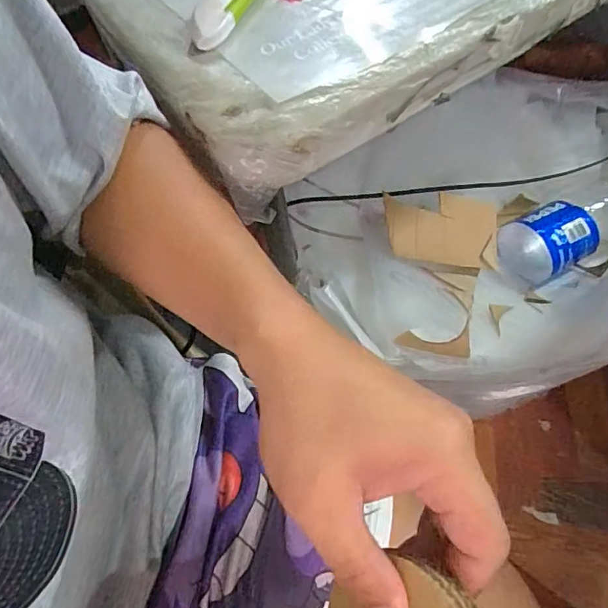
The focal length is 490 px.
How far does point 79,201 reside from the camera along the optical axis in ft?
0.886

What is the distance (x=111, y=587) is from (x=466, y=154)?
584mm

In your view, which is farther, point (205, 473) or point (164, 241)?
point (205, 473)

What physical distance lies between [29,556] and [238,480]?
0.133 meters

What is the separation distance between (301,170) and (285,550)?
0.817 feet

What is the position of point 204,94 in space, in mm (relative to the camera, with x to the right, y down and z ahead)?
(-63, -133, 304)

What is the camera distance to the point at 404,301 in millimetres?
541

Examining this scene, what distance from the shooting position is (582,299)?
56.2 centimetres

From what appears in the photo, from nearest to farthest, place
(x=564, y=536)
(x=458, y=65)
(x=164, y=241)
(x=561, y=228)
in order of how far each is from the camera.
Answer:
(x=164, y=241)
(x=458, y=65)
(x=561, y=228)
(x=564, y=536)

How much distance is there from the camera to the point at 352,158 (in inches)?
24.27

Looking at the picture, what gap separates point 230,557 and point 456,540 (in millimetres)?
198

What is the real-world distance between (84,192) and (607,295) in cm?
52.8

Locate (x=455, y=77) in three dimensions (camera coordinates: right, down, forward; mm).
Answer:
(105, -156, 325)

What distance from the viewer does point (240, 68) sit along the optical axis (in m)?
0.314

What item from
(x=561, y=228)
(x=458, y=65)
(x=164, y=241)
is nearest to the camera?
(x=164, y=241)

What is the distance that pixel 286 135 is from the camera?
0.929 ft

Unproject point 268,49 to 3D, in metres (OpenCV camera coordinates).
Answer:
(-0.024, -0.175, 0.325)

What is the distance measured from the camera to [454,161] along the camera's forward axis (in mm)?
631

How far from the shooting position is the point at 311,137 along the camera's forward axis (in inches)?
11.36

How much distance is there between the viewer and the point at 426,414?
0.636 ft

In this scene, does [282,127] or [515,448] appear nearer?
[282,127]

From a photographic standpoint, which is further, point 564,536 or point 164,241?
point 564,536

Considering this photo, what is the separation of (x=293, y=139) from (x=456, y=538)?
219mm
